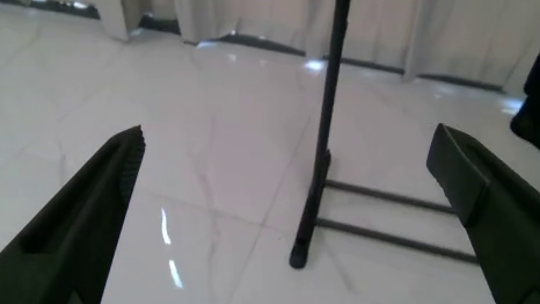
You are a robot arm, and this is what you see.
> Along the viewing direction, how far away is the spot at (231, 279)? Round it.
0.9 metres.
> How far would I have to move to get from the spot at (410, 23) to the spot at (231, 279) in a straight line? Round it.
1.2 metres.
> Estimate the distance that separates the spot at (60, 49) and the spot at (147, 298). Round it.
1.3 metres.
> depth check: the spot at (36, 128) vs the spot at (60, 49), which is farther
The spot at (60, 49).
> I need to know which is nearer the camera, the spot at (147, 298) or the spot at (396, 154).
The spot at (147, 298).
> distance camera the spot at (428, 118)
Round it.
1.4 metres.
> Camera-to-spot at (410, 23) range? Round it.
1.4 metres.
